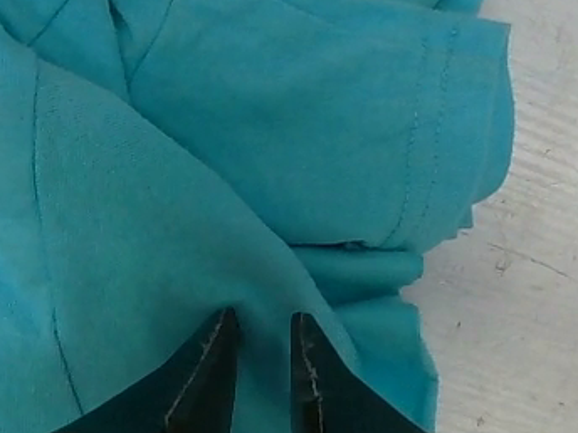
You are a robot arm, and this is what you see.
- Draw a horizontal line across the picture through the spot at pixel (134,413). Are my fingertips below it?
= no
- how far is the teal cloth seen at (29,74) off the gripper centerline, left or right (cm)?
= 4.6 left
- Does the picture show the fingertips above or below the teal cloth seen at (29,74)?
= below
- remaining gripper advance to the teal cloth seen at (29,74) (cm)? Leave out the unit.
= 2.9
